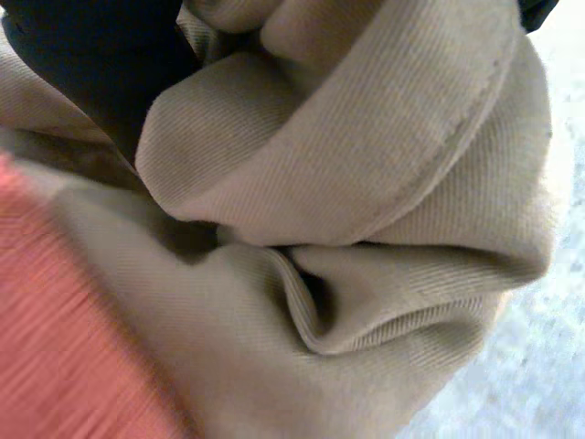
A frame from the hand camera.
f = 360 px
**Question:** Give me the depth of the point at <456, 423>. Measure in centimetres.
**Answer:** 39 centimetres

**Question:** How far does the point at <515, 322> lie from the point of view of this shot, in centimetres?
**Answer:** 42 centimetres

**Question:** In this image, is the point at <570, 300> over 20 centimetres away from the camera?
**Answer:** yes

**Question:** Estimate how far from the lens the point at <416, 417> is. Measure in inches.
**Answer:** 16 inches

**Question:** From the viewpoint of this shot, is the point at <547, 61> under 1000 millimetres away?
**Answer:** yes

